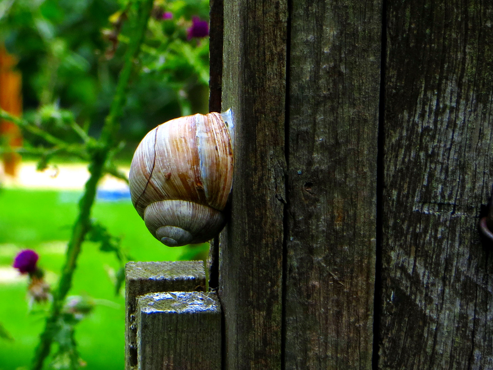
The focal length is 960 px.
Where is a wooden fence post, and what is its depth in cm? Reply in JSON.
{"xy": [179, 331], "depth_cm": 29.2}
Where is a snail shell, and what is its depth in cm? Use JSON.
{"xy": [184, 178], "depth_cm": 28.5}
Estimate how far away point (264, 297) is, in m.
0.277
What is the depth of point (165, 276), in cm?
32.6
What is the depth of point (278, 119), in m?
0.274
